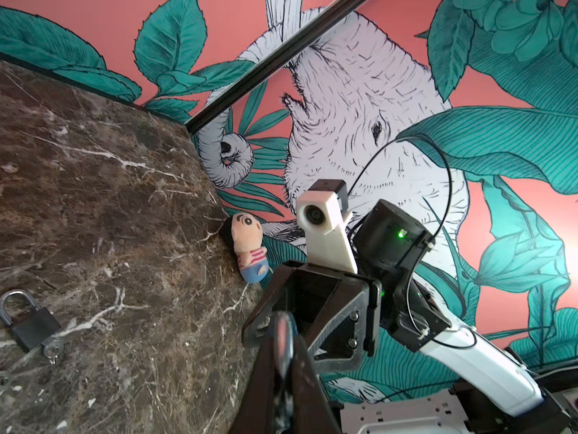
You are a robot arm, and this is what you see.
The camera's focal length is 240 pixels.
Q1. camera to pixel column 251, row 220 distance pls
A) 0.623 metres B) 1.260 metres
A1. A

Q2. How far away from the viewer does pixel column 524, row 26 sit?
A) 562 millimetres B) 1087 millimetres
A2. A

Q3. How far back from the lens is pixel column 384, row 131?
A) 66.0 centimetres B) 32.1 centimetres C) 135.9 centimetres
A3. A

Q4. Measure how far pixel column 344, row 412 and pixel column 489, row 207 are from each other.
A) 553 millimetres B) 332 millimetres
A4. A

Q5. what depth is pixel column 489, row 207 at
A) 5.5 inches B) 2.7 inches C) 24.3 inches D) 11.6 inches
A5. C

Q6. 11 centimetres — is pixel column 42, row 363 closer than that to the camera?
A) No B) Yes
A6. A

